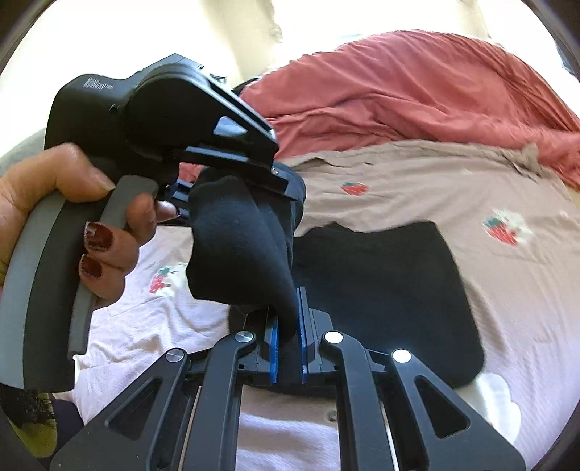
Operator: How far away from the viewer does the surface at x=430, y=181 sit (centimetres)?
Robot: 37 cm
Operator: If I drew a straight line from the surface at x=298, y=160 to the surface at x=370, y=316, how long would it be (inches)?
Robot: 17 in
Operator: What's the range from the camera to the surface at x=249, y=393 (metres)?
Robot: 0.17 m
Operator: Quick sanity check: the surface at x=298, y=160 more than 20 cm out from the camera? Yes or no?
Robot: Yes
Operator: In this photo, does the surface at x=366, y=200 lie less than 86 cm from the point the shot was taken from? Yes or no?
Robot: Yes
